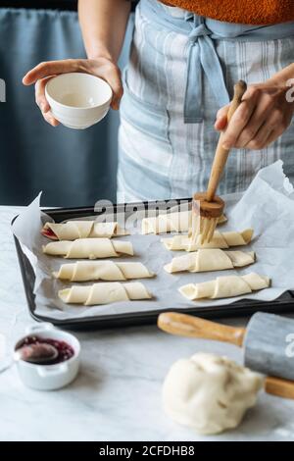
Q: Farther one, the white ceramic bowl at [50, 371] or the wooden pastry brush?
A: the wooden pastry brush
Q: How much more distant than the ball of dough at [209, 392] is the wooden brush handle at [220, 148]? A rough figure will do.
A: 0.3 meters
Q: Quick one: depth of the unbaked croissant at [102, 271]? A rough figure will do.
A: 1.6 meters
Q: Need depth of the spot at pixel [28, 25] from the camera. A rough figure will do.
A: 2.2 meters
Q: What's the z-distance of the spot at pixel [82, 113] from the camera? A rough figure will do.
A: 1.6 meters
